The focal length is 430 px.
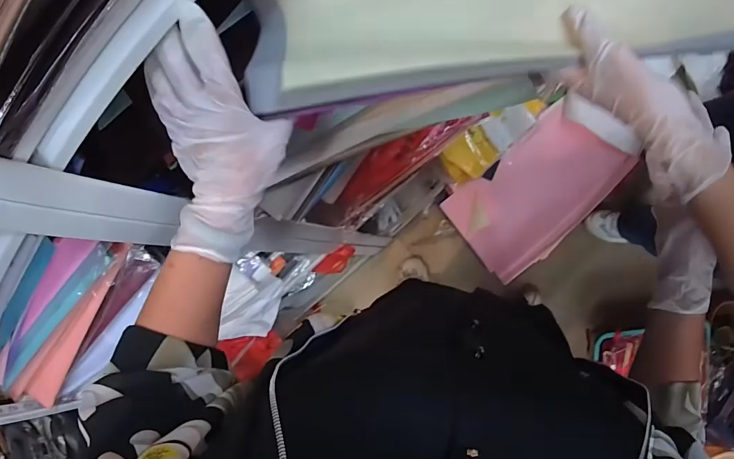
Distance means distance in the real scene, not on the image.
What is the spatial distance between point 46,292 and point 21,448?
1.683ft

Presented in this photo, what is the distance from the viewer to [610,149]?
1.099m

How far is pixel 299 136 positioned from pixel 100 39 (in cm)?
25.2

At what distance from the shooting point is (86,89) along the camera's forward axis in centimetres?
24.3

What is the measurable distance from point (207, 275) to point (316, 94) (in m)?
0.174

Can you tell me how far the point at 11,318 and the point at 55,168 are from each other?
380 mm

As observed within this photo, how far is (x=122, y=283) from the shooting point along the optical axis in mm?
524

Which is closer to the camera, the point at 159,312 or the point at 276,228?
the point at 159,312

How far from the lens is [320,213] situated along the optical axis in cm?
85.9

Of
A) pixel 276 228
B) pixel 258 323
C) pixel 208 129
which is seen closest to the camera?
pixel 208 129

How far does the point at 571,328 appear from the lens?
1236 millimetres

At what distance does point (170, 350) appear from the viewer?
0.317 metres

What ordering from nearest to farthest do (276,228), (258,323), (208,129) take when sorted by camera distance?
(208,129) < (276,228) < (258,323)

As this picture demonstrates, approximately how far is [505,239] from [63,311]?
1.123 metres

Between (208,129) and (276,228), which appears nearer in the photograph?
(208,129)

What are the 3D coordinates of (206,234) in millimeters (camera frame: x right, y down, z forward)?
(-130, 5, 331)

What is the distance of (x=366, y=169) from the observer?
2.764ft

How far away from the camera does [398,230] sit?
131.0 centimetres

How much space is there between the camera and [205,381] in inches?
11.89

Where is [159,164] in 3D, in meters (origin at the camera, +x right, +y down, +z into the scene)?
(-0.237, -0.072, 0.444)

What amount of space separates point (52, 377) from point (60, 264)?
0.276 meters

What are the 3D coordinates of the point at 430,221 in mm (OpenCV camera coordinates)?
(197, -24, 1314)
